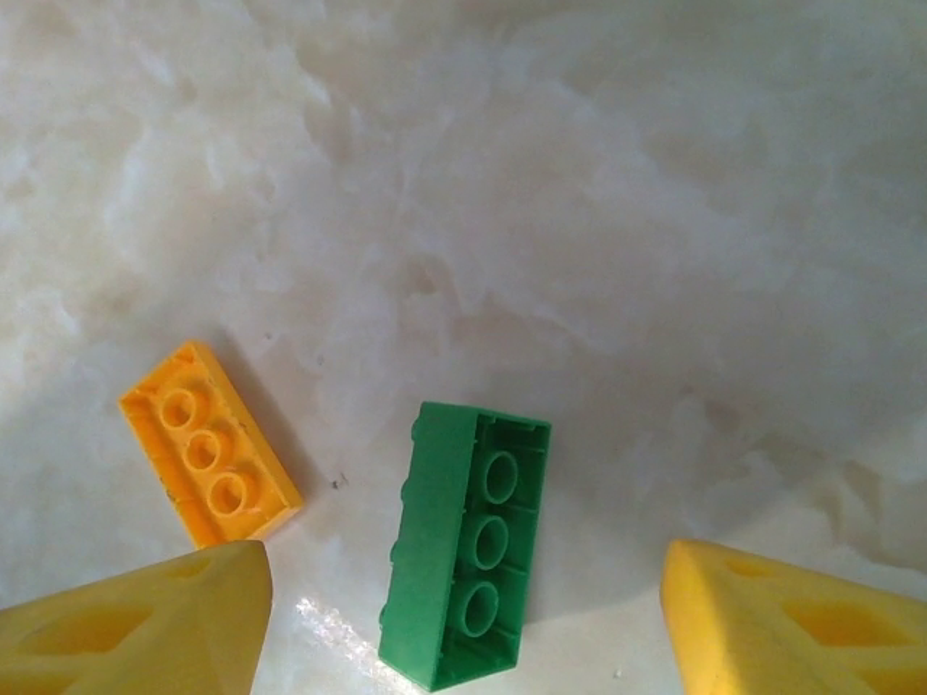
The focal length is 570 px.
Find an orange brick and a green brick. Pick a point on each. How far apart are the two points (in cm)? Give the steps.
Orange brick: pixel (210, 445), depth ~ 17.8 cm
Green brick: pixel (467, 543), depth ~ 13.5 cm
Gap in the image plane ~ 8.2 cm
Depth gap = 17.8 - 13.5 = 4.3 cm
Total distance = sqrt(gap in the image plane**2 + depth gap**2) = sqrt(8.2**2 + 4.3**2) = 9.3 cm
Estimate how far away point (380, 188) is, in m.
0.188
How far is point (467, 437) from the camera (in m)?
0.134
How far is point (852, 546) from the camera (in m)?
0.142
